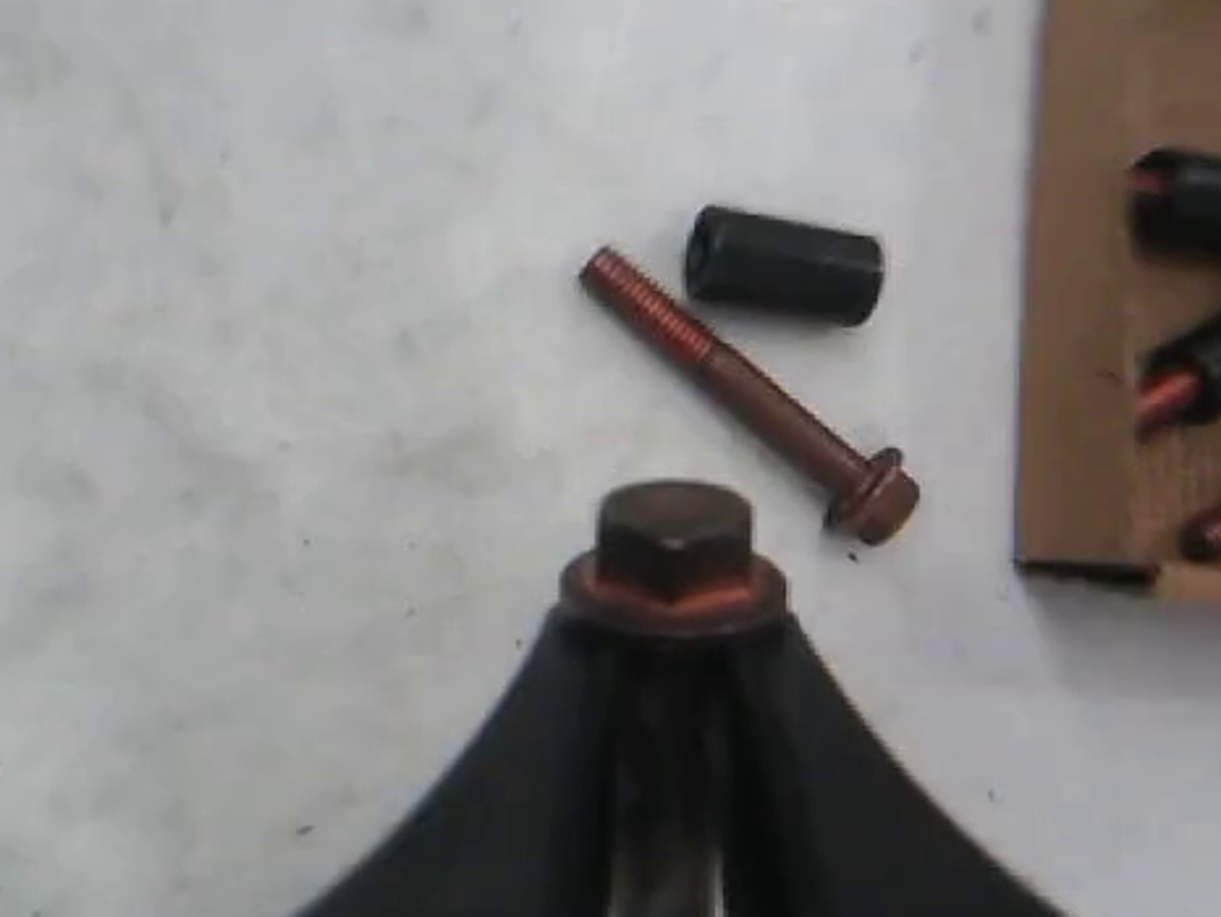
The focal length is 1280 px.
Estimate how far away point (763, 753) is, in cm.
9.0
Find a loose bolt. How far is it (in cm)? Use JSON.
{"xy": [740, 394], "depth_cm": 23.0}
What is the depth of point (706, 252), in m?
0.229
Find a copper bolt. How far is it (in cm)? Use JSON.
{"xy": [677, 538], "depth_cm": 10.2}
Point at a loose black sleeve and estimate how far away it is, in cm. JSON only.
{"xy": [784, 263], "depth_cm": 22.9}
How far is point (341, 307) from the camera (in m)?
0.217
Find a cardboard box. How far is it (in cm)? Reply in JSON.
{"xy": [1088, 299], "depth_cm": 23.8}
